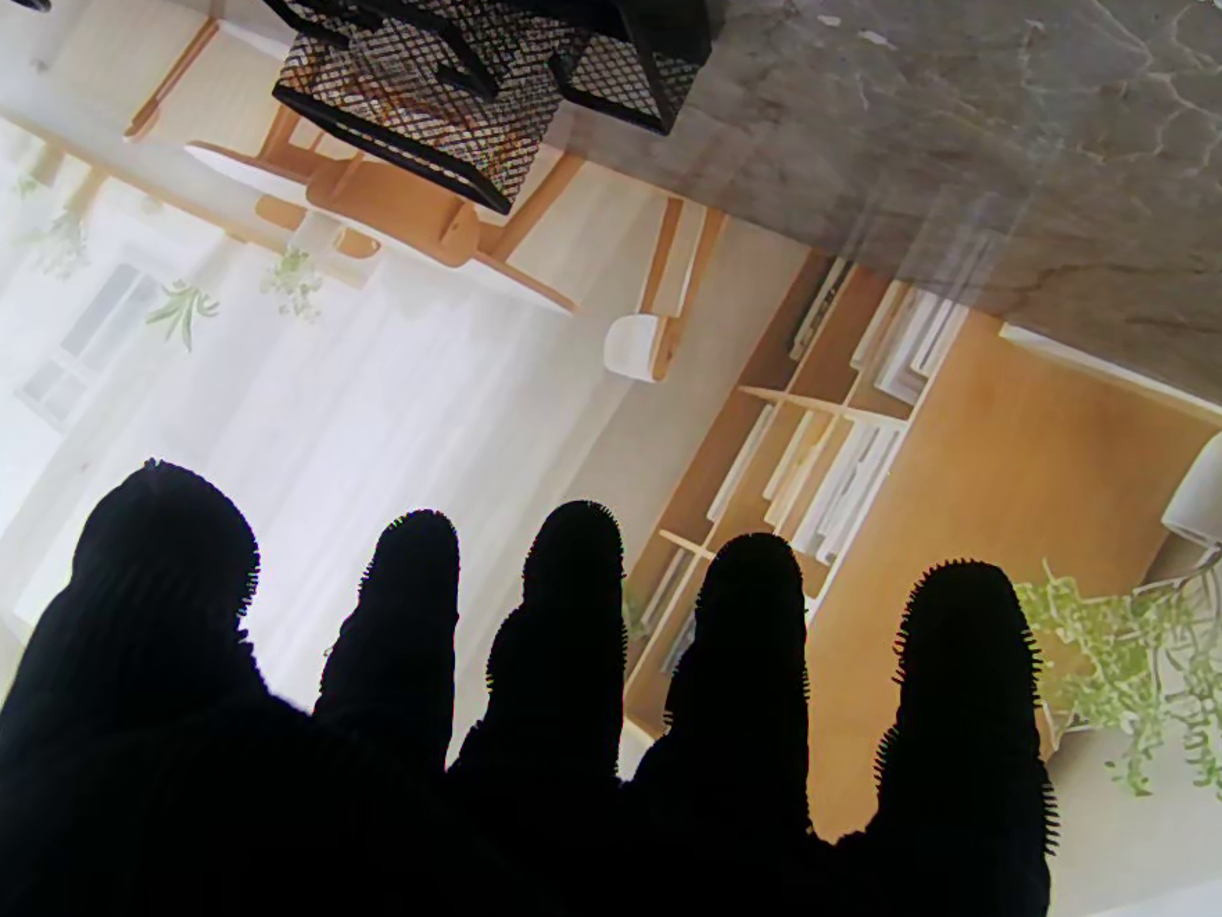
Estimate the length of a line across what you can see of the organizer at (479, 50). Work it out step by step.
Physical size ≈ 17.3 cm
Edge pixels: (279, 76), (695, 76)
Apparent size = 695 − 279 = 416 px
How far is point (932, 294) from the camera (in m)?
0.496
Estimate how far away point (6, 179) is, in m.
0.730
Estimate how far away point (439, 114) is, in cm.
29.9
